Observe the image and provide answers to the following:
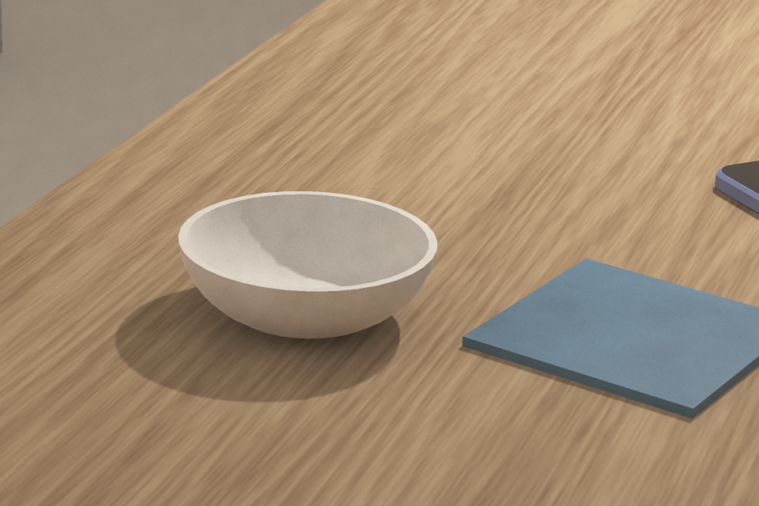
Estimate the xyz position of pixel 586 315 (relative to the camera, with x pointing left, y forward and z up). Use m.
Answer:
(-0.074, 0.803, -0.022)

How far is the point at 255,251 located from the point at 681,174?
216 millimetres

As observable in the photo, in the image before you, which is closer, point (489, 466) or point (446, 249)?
point (489, 466)

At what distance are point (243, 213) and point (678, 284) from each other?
0.17m

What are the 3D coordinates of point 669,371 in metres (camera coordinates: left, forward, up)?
(-0.098, 0.764, -0.040)

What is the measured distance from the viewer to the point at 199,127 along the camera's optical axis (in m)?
0.98

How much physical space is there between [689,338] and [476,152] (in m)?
0.20

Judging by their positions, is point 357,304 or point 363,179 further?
point 363,179

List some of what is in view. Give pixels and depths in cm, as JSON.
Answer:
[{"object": "tile", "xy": [628, 337], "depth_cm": 78.7}]

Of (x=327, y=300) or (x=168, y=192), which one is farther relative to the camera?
(x=168, y=192)

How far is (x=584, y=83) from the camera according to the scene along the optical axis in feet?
3.46

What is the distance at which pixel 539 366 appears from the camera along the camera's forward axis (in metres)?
0.77

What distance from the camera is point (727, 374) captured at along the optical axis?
0.76 m

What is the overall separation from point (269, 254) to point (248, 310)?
6.8 cm

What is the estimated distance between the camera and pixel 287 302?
2.467 ft

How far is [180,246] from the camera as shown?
780mm

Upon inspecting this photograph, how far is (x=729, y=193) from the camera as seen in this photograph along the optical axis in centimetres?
92.4

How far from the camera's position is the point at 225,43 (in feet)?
11.84
